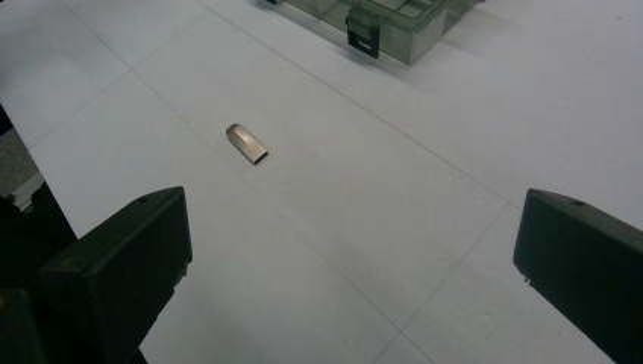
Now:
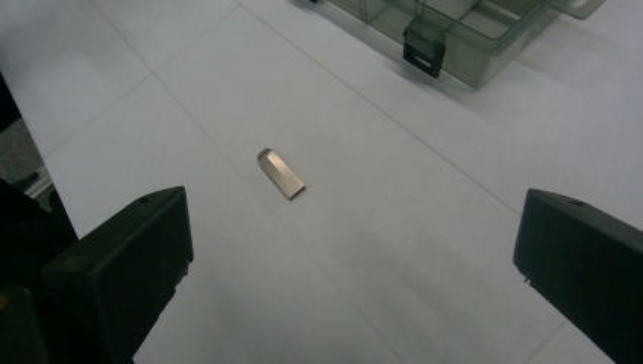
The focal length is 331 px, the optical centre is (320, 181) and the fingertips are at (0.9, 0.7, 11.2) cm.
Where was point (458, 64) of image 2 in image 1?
[391, 44]
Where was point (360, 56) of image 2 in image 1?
[313, 46]
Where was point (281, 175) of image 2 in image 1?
[246, 144]
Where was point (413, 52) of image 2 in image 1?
[355, 37]
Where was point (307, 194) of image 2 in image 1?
[269, 159]
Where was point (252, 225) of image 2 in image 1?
[222, 187]
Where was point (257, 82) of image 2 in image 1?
[224, 71]
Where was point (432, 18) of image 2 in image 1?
[368, 7]
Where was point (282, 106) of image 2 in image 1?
[247, 89]
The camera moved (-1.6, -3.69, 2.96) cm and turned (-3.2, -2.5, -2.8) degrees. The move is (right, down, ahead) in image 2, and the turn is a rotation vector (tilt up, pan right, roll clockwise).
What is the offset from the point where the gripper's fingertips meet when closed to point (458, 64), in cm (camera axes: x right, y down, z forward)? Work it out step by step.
In image 1: (391, 44)
Lens distortion: small
With the camera's turn undone = (391, 44) rotated by (3.2, 2.5, 2.8) degrees = (416, 24)
Shift in x = 416 - 458 = -42 px
Pixels from centre = 416 - 320 = 96 px
Depth = (focal length × move right - pixels from centre × move ahead) / shift = (331 × (-1.6) - 96 × 2.96) / (-42) = (-529.6 - 284.16) / (-42) = -813.76 / (-42) = 19.4 cm
Right of the camera = (x - centre x) × depth / focal length = (458 - 320) × 19.4 / 331 = 8.1 cm
Down from the camera = (y - centre y) × depth / focal length = (64 - 181) × 19.4 / 331 = -6.9 cm
From the fingertips = (right, down, depth) - fingertips = (8.1, -6.9, 19.4) - (0.9, 0.7, 11.2) = (7.2, -7.6, 8.2) cm
Between the fingers? no
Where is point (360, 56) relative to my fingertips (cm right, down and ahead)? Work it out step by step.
In image 1: (313, 46)
Lens distortion: small
With the camera's turn undone = (313, 46) rotated by (3.2, 2.5, 2.8) degrees = (335, 24)
Shift in y = 24 - 56 = -32 px
Pixels from centre = 24 - 181 = -157 px
Depth = (focal length × move down - pixels from centre × move ahead) / shift = (331 × (-3.69) - (-157) × 2.96) / (-32) = (-1221.39 - (-464.72)) / (-32) = -756.67 / (-32) = 23.6 cm
Right of the camera = (x - centre x) × depth / focal length = (360 - 320) × 23.6 / 331 = 2.9 cm
Down from the camera = (y - centre y) × depth / focal length = (56 - 181) × 23.6 / 331 = -8.9 cm
From the fingertips = (right, down, depth) - fingertips = (2.9, -8.9, 23.6) - (0.9, 0.7, 11.2) = (2.0, -9.6, 12.4) cm
Between the fingers? no
